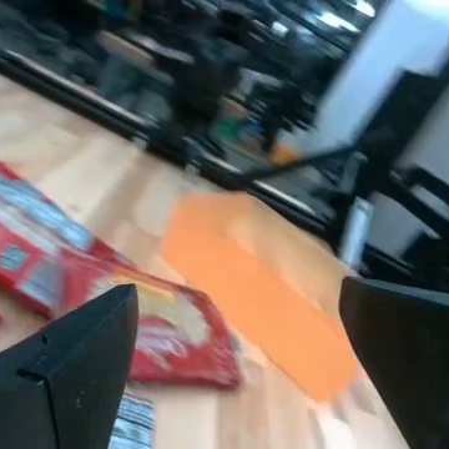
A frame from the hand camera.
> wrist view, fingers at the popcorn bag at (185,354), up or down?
down
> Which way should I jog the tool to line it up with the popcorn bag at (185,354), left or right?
left
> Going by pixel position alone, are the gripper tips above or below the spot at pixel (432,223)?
below
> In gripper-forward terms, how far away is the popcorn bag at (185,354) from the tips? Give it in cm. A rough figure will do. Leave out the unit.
18
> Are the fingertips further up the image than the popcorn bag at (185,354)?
yes
